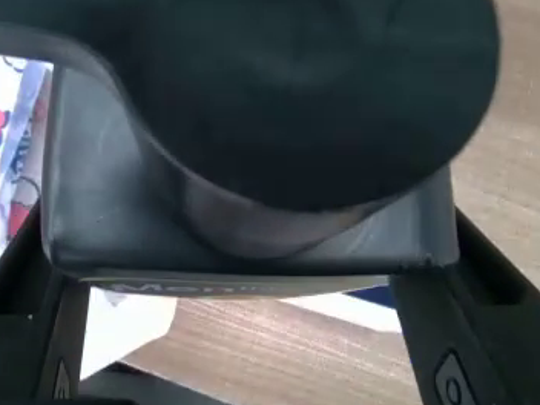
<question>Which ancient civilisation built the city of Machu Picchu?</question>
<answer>Machu Picchu was built by the Inca civilisation.</answer>
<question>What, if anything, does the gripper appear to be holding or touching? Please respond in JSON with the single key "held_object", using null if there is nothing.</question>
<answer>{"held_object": "dark grey box-like object with lettering on its side"}</answer>
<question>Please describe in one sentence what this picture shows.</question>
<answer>A dark, box-like object with lettering on its side is positioned between two black gripper fingers above a wood-grain surface, with a large black form in the foreground and some white and colourfully printed material nearby.</answer>
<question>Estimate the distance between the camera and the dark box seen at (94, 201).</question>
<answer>approximately 71 mm</answer>
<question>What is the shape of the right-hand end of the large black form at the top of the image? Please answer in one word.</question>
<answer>Rounded</answer>
